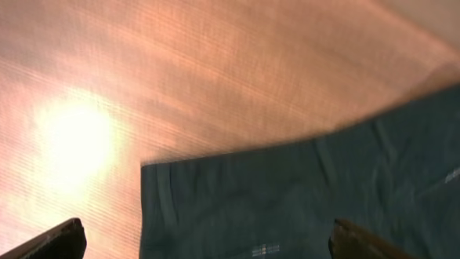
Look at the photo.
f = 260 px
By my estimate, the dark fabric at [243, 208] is 9.4 inches from the camera.
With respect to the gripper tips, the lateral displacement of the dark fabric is 1.3 inches to the right.
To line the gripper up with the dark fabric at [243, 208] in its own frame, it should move 1.3 inches to the right and 3.5 inches down.
